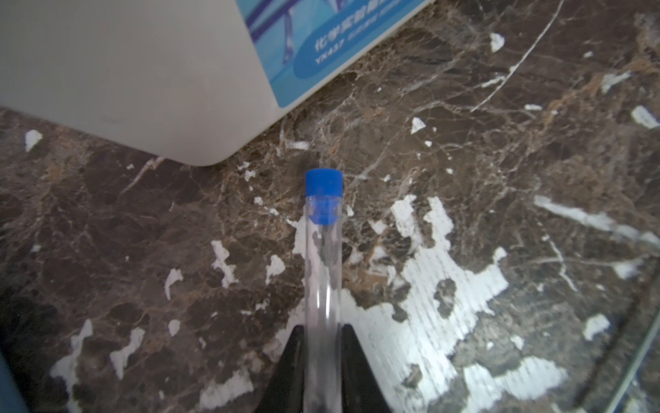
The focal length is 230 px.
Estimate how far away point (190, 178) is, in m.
0.109
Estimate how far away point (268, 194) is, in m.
0.106
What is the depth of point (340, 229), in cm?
9.9
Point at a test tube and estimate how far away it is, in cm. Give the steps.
Location: (324, 185)
Edges: (305, 290), (340, 290)
Size in the image = 340 − 305 = 35 px
True size ≈ 1.5 cm
Distance from the camera = focal length × true size / size in the image = 230 × 1.5 / 35 = 9.9 cm
